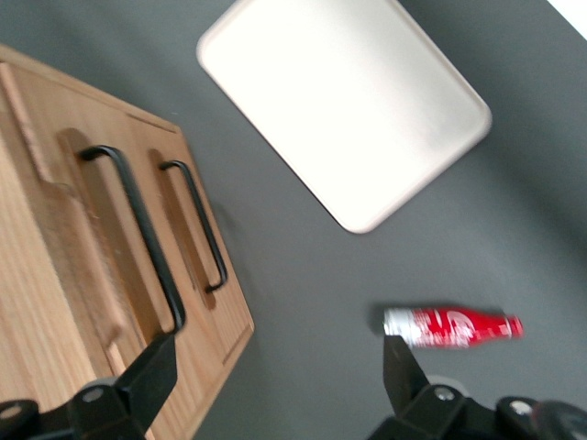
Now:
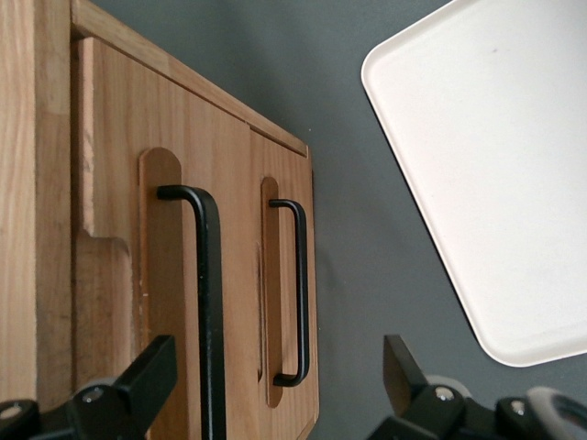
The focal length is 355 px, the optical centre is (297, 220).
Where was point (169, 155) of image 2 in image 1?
[79, 132]
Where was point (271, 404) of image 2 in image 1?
[210, 308]
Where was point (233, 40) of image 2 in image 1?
[82, 54]
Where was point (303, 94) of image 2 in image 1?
[160, 86]
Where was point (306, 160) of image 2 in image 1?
[179, 136]
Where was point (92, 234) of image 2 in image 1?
[50, 181]
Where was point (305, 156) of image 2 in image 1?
[176, 133]
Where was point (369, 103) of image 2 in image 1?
[214, 80]
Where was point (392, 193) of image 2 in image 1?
[252, 143]
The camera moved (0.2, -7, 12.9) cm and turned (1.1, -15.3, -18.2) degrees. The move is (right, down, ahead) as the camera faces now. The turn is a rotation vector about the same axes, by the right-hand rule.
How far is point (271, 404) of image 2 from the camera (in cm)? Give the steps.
Match in image 1: (210, 308)
Lens distortion: small
Without the rotation = (210, 308) rotated by (-1.1, 15.3, 18.2) degrees = (282, 296)
Disparity in y = 296 − 404 = -108 px
Pixels from centre = 296 − 220 = 76 px
Depth = (focal length × move down − pixels from centre × move ahead) / disparity = (355 × (-7) − 76 × 12.9) / (-108) = (-2485 − 980.4) / (-108) = -3465.4 / (-108) = 32.1 cm
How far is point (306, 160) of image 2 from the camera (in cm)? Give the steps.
Match in image 1: (179, 136)
Lens distortion: small
Without the rotation = (179, 136) rotated by (-1.1, 15.3, 18.2) degrees = (306, 130)
Disparity in y = 130 − 160 = -30 px
Pixels from centre = 130 − 220 = -90 px
Depth = (focal length × move down − pixels from centre × move ahead) / disparity = (355 × (-7) − (-90) × 12.9) / (-30) = (-2485 − (-1161)) / (-30) = -1324 / (-30) = 44.1 cm
